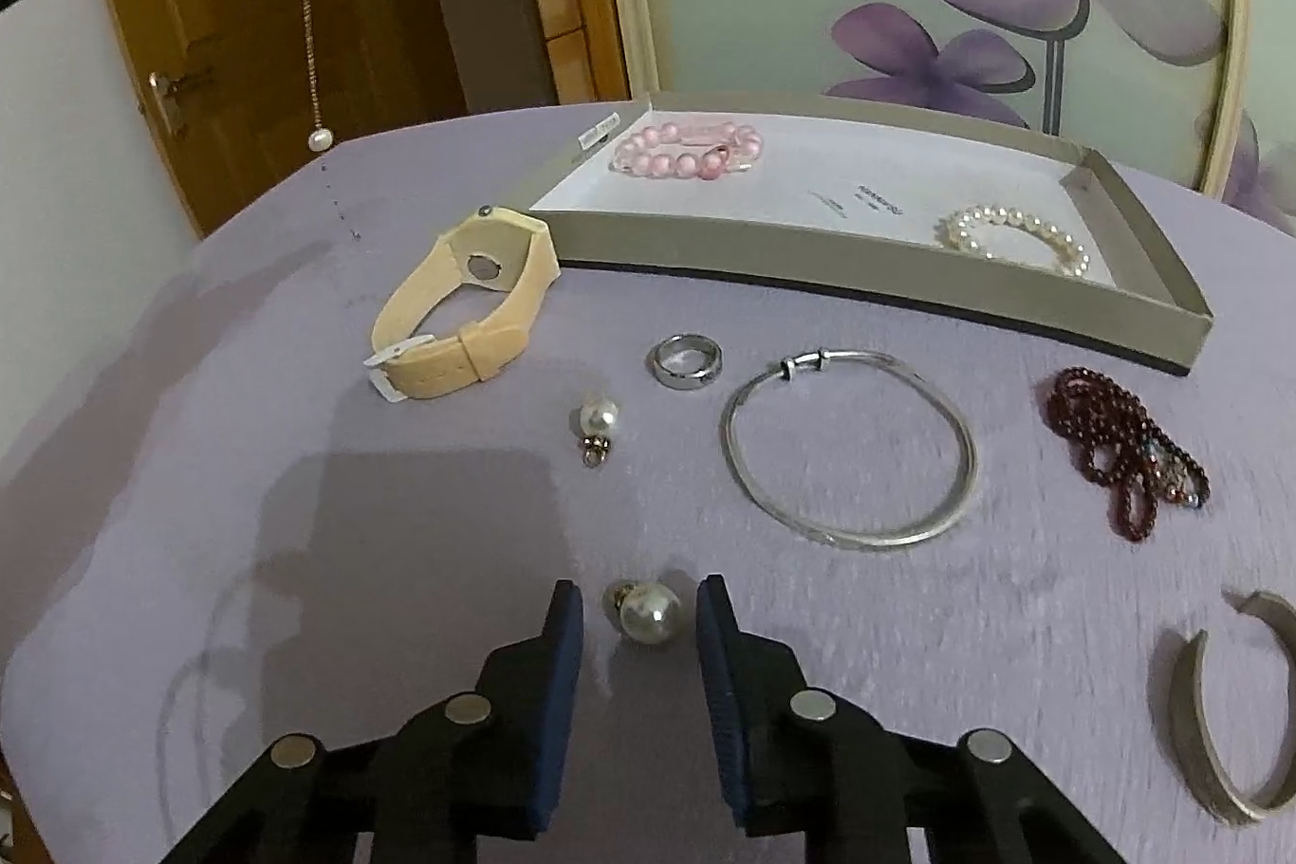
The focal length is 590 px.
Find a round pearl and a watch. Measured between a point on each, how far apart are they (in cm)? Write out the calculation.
Round pearl: at (649, 610), depth ≈ 12.3 cm
Watch: at (501, 250), depth ≈ 21.4 cm
Gap across the image ≈ 12.4 cm
Depth gap = 21.4 − 12.3 = 9.1 cm
Straight-line distance = √(gap across the image² + depth gap²) = √(12.4² + 9.1²) = 15.4 cm
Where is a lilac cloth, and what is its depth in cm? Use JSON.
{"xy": [232, 550], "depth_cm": 15.9}
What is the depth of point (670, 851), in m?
0.094
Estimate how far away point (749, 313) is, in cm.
19.9
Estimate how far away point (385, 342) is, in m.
0.193
